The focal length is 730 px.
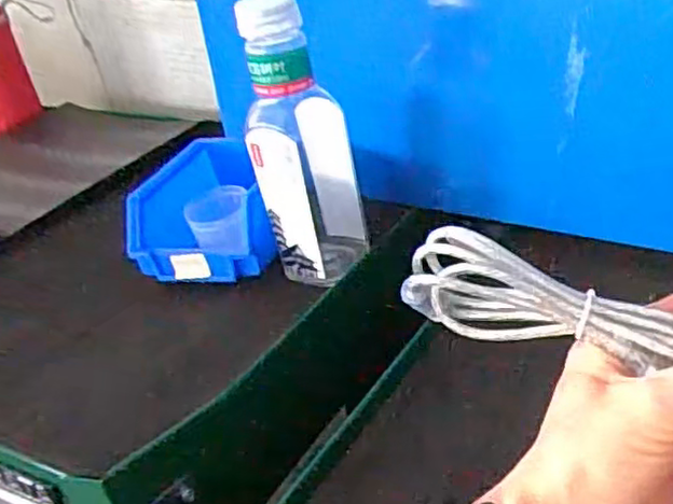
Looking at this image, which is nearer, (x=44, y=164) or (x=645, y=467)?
(x=645, y=467)

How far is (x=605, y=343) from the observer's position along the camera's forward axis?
0.290 m

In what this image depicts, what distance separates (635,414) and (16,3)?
3.133 ft

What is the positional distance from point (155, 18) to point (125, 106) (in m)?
0.168

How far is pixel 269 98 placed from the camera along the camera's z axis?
50.9 centimetres

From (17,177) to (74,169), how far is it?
0.232 ft

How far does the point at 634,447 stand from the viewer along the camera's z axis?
252mm

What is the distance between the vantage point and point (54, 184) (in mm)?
812

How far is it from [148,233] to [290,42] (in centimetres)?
19.0

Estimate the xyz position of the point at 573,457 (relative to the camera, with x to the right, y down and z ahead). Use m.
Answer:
(0.089, 0.078, 0.263)

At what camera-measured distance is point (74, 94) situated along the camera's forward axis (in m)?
1.050

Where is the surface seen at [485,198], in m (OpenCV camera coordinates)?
(0.122, -0.044, 0.587)

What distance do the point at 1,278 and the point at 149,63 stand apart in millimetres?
415

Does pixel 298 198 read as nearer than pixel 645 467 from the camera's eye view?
No

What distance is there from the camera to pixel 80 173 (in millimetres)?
832

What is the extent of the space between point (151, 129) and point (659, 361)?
0.794 metres

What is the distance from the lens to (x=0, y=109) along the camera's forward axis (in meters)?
0.987

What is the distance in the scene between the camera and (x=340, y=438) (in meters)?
0.402

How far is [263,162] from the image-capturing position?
521mm

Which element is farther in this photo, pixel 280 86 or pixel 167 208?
pixel 167 208

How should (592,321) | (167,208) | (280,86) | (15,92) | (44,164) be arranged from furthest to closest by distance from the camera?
(15,92) → (44,164) → (167,208) → (280,86) → (592,321)

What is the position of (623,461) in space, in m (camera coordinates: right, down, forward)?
(0.105, 0.077, 0.253)

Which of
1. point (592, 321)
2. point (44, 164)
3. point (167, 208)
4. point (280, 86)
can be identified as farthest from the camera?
point (44, 164)
